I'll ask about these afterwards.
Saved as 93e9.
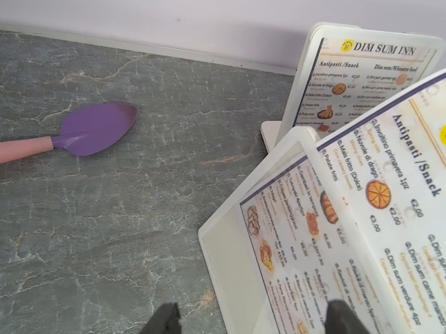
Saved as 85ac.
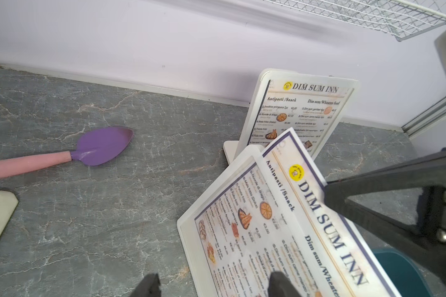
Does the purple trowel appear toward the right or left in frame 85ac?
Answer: left
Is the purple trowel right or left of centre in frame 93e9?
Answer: left
